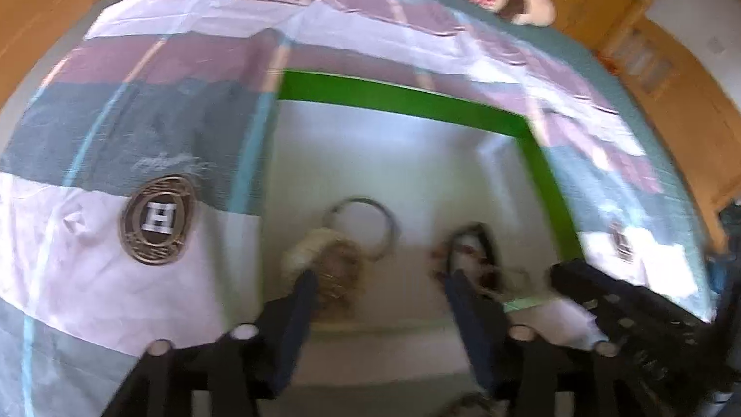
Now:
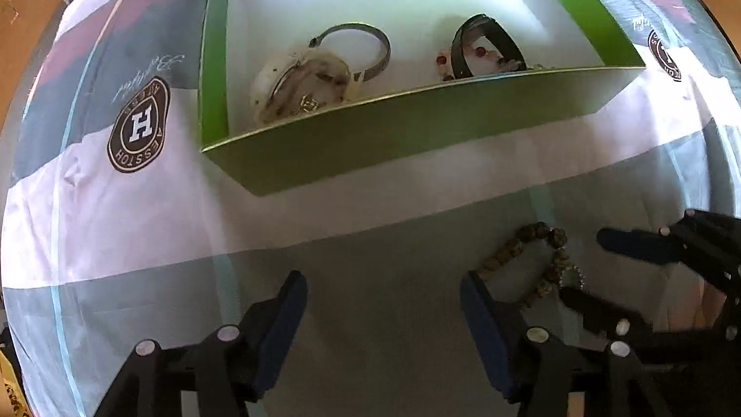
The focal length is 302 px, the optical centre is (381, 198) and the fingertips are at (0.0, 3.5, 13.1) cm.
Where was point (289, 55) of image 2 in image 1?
[324, 239]
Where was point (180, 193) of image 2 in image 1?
[194, 310]
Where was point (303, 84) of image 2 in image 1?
[326, 258]
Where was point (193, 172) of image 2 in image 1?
[209, 298]
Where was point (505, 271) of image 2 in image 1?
out of view
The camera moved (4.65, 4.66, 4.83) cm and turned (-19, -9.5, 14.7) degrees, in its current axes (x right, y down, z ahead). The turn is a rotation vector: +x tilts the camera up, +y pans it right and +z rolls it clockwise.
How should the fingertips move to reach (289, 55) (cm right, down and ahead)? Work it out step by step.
In image 1: (324, 239)
Lens distortion: too large to triangulate
Estimated depth ~ 15.4 cm
Right of the camera ~ -5.3 cm
Down from the camera ~ -8.2 cm
Offset = (right, down, depth) - fingertips = (-5.3, -8.2, 15.4) - (0.0, 3.5, 13.1) = (-5.3, -11.7, 2.3) cm
Between the fingers? no
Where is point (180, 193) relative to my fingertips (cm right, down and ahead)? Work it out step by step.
In image 1: (194, 310)
Lens distortion: significant, but it mostly cancels in the depth
With the camera's turn undone = (194, 310) rotated by (19, 9.5, -14.7) degrees = (285, 233)
Shift in x = 285 - 180 = 105 px
Pixels from centre = 285 - 381 = -96 px
Depth = (focal length * move right - pixels from centre * move ahead) / shift = (302 * 4.65 - (-96) * 4.83) / 105 = (1404.3 - (-463.68)) / 105 = 1867.98 / 105 = 17.8 cm
Right of the camera ~ -14.1 cm
Down from the camera ~ -0.4 cm
Offset = (right, down, depth) - fingertips = (-14.1, -0.4, 17.8) - (0.0, 3.5, 13.1) = (-14.1, -3.9, 4.7) cm
Between the fingers? no
